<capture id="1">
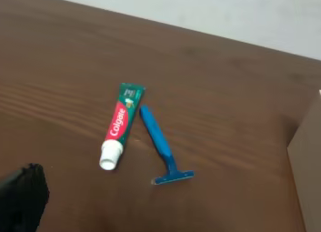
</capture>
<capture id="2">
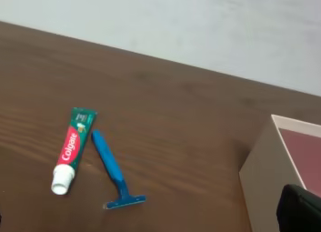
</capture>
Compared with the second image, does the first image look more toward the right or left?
left
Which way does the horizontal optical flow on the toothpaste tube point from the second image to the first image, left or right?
right
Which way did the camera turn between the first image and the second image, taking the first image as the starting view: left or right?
right
